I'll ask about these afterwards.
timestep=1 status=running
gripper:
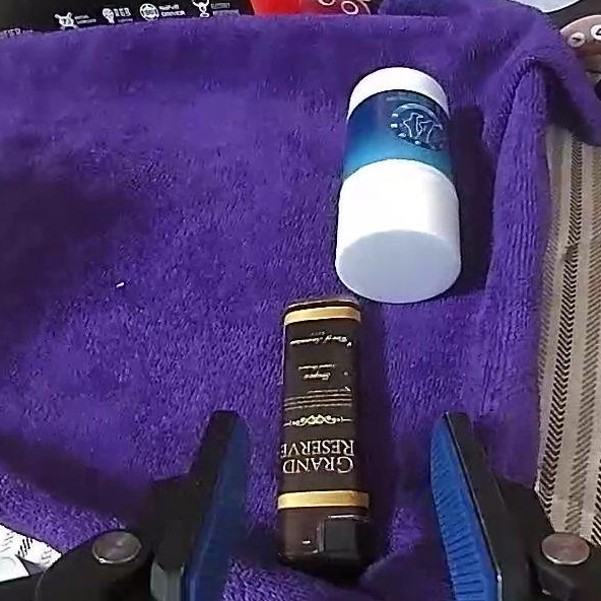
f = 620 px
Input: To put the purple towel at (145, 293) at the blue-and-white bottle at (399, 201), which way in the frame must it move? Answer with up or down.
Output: up
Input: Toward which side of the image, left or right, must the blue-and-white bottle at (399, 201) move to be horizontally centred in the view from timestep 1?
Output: left
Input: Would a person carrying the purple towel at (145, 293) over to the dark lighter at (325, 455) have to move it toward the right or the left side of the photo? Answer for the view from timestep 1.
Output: right
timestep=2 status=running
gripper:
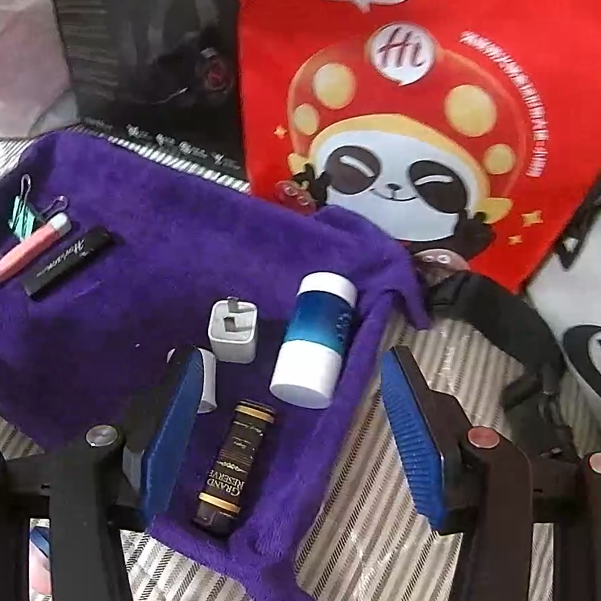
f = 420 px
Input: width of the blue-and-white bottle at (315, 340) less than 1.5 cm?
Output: no
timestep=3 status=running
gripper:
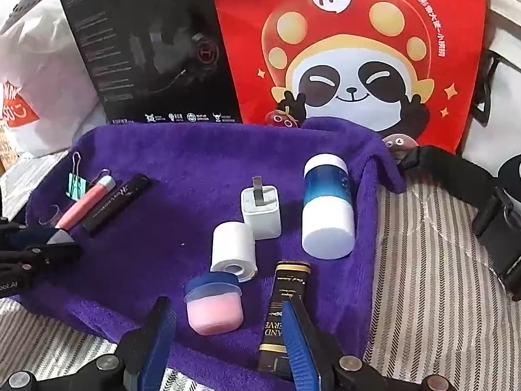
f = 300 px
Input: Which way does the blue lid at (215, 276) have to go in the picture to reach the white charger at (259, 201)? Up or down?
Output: up
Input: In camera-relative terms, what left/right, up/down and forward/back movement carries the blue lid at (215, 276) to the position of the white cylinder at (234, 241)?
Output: right 1.2 cm, up 2.2 cm and forward 0.5 cm
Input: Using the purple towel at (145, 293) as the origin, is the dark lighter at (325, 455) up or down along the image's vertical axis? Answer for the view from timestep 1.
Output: down
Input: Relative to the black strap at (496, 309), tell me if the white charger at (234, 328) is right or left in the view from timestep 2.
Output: left
